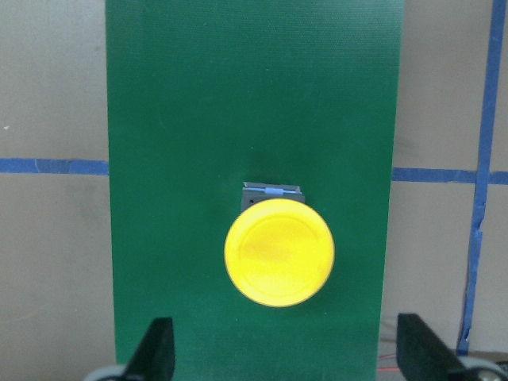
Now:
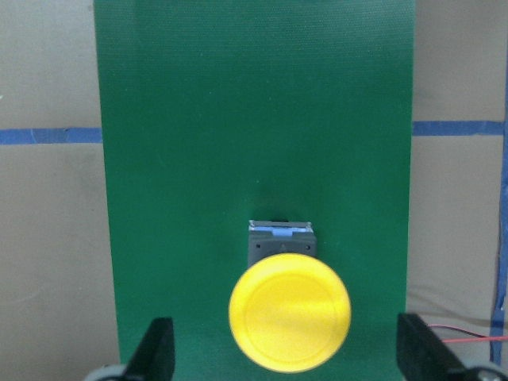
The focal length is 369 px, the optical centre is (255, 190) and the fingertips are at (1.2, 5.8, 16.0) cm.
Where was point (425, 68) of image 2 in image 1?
[407, 119]
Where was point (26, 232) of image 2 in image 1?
[25, 256]
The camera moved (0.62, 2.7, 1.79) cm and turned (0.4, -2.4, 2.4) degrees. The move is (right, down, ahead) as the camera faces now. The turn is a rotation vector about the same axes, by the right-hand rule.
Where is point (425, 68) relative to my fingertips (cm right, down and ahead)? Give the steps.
In image 1: (407, 119)
Lens distortion: small
With the camera's turn undone = (407, 119) rotated by (-0.4, 2.4, -2.4) degrees = (422, 114)
Disparity in y = 114 - 68 = 46 px
Pixels from centre = 114 - 190 = -76 px
Depth = (focal length × move down - pixels from centre × move ahead) / disparity = (369 × 2.7 - (-76) × 1.79) / 46 = (996.3 - (-136.04)) / 46 = 1132.34 / 46 = 24.6 cm
Right of the camera = (x - centre x) × depth / focal length = (425 - 255) × 24.6 / 369 = 11.3 cm
Down from the camera = (y - centre y) × depth / focal length = (68 - 190) × 24.6 / 369 = -8.1 cm
From the fingertips = (right, down, depth) - fingertips = (11.3, -8.1, 24.6) - (1.2, 5.8, 16.0) = (10.1, -13.9, 8.6) cm
Is that point where the fingertips would close? no
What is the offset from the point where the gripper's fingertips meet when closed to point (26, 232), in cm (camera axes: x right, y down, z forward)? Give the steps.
In image 1: (25, 256)
Lens distortion: small
With the camera's turn undone = (25, 256) rotated by (-0.4, 2.4, -2.4) degrees = (49, 266)
Disparity in y = 266 - 232 = 34 px
Pixels from centre = 266 - 190 = 76 px
Depth = (focal length × move down - pixels from centre × move ahead) / disparity = (369 × 2.7 - 76 × 1.79) / 34 = (996.3 - 136.04) / 34 = 860.26 / 34 = 25.3 cm
Right of the camera = (x - centre x) × depth / focal length = (26 - 255) × 25.3 / 369 = -15.7 cm
Down from the camera = (y - centre y) × depth / focal length = (232 - 190) × 25.3 / 369 = 2.9 cm
From the fingertips = (right, down, depth) - fingertips = (-15.7, 2.9, 25.3) - (1.2, 5.8, 16.0) = (-16.9, -2.9, 9.3) cm
Is that point where the fingertips would close? no
